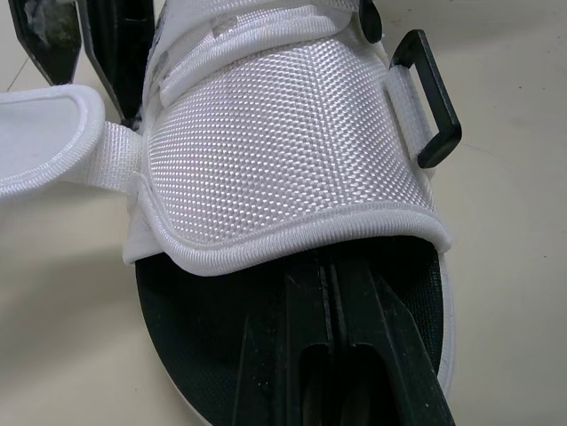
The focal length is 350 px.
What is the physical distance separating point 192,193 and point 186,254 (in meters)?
0.016

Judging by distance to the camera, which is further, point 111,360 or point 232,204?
point 111,360

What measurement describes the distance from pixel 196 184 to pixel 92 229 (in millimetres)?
104

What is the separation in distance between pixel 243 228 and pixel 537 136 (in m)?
0.122

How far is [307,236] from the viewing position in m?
0.070

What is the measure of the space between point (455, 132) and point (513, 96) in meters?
0.090

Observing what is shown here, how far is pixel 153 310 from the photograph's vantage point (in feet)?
0.357

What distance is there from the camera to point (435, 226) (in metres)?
0.082

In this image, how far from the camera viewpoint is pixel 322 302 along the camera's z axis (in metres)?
0.064

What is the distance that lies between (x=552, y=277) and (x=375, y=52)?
0.087 metres

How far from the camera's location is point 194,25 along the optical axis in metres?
0.098

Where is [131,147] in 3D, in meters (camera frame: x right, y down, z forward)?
(-0.049, -0.021, 0.112)

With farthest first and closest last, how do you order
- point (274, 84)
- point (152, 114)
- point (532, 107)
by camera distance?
point (532, 107)
point (152, 114)
point (274, 84)

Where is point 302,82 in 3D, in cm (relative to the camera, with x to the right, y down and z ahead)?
(0.5, -3.2, 8.6)

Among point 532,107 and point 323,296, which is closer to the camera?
point 323,296

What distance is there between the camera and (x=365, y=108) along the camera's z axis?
0.284ft

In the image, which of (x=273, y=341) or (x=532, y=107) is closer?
(x=273, y=341)

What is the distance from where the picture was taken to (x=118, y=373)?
124 millimetres

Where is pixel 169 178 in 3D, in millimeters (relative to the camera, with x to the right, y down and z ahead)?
(-30, -9, 92)

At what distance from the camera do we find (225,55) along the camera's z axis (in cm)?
9.3

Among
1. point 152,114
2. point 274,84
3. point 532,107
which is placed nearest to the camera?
point 274,84

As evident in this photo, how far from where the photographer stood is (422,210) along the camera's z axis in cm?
8.1
